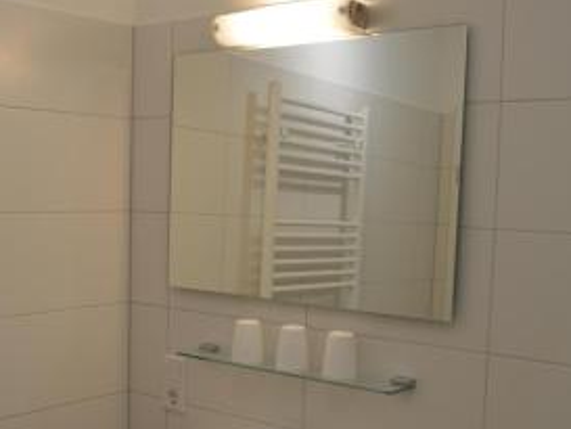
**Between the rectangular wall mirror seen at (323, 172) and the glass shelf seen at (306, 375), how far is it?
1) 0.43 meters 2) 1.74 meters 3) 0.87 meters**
1) 0.43 meters

